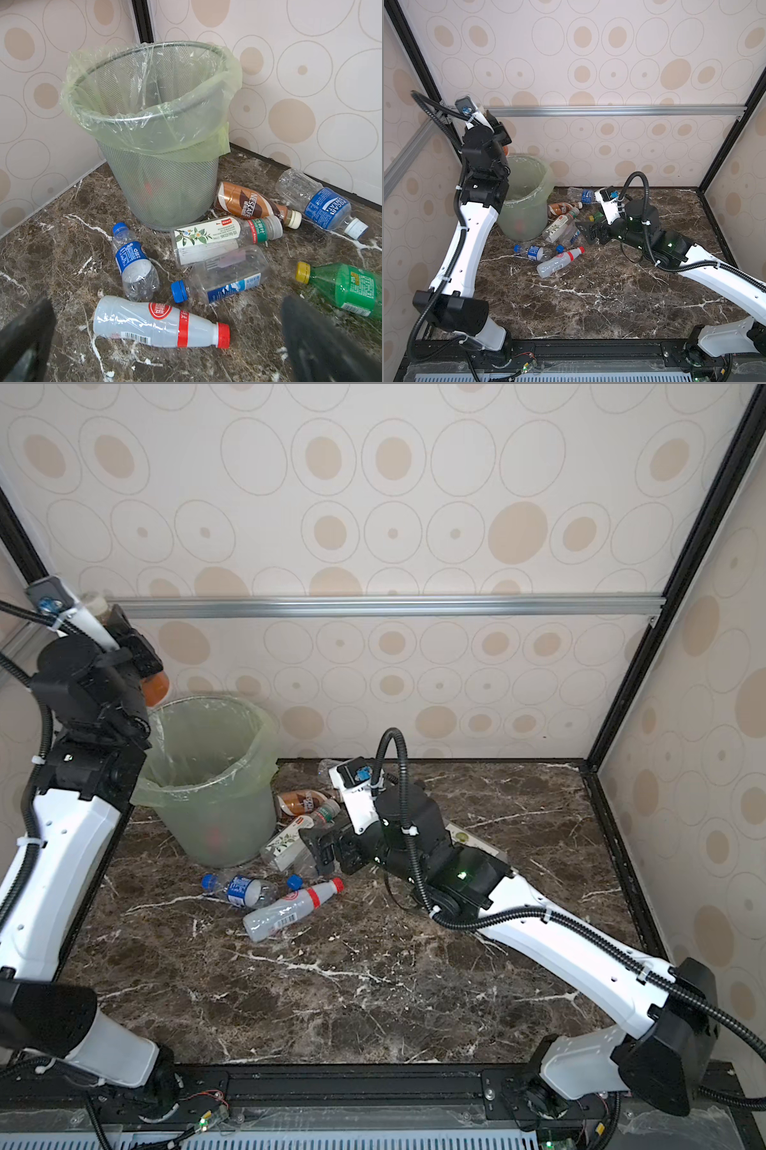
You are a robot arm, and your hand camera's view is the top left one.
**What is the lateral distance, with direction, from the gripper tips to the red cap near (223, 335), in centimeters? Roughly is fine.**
8 centimeters to the right

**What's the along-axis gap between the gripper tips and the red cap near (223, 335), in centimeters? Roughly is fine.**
14 centimeters

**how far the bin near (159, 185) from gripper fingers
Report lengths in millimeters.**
306 millimeters

